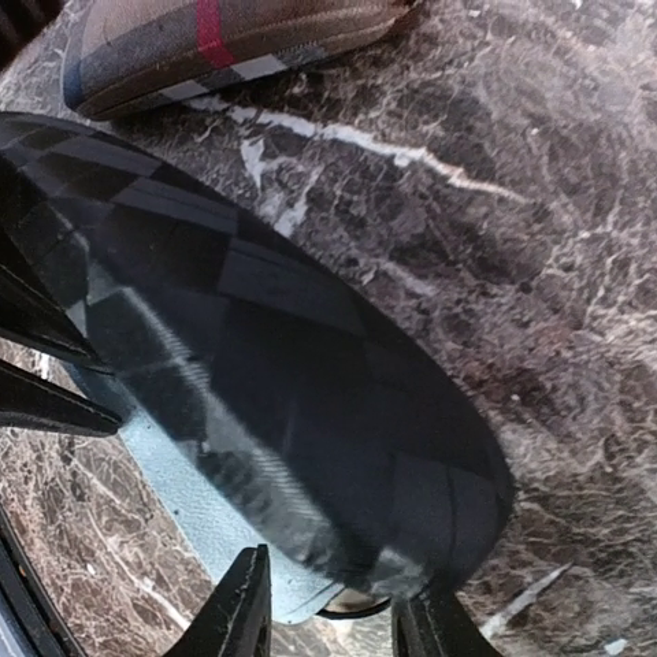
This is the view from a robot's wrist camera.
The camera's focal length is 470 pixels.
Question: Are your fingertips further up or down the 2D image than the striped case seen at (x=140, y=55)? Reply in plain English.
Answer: In the 2D image, the fingertips appear further down.

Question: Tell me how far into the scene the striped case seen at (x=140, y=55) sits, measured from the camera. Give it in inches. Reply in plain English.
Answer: It's roughly 5.4 in from the lens.

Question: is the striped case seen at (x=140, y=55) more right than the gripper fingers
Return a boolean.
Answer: False

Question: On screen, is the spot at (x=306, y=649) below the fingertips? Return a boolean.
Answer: True.

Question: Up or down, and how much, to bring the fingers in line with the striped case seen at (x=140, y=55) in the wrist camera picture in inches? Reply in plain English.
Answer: About 4.5 in up.

